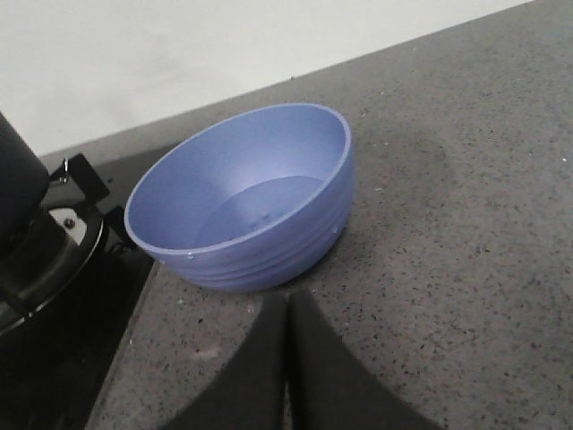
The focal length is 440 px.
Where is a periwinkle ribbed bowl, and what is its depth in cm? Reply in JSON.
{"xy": [245, 205], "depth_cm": 33.8}
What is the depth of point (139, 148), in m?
0.54
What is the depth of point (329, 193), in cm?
22.3
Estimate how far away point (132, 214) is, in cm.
27.3
